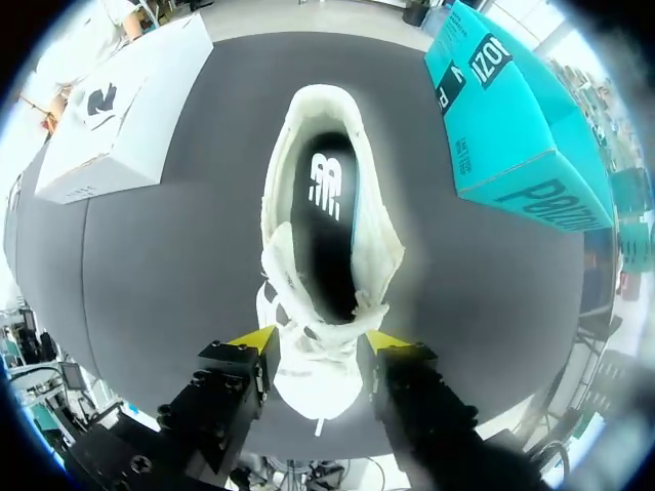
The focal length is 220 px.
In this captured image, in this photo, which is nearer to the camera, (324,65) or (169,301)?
(169,301)

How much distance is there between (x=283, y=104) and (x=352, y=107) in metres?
0.157

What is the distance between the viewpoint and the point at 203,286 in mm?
210

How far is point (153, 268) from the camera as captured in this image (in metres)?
0.206

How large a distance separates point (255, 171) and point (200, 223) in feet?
0.282

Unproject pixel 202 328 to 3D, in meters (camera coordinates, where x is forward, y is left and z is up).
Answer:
(0.207, 0.144, -0.096)

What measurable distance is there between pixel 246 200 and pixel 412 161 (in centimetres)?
19.7

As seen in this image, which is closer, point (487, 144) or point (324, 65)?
point (487, 144)

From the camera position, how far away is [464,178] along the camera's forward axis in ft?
0.690

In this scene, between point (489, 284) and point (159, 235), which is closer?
point (159, 235)

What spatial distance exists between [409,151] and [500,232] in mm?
177

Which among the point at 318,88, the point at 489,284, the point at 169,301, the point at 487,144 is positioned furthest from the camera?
the point at 489,284

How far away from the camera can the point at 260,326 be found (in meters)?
0.206

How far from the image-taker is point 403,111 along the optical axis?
23.7 centimetres

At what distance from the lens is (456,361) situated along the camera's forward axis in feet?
0.735

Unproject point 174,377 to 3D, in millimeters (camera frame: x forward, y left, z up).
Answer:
(199, 208, -181)

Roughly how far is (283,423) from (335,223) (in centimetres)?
25.8

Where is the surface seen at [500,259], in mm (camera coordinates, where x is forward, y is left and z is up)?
(236, -248, -19)

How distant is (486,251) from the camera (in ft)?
0.769

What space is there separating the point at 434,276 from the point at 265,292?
0.615ft

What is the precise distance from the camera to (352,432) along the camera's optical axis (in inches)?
8.27

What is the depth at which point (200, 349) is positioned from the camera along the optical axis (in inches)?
8.09

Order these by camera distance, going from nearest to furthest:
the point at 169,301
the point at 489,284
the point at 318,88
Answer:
the point at 318,88, the point at 169,301, the point at 489,284
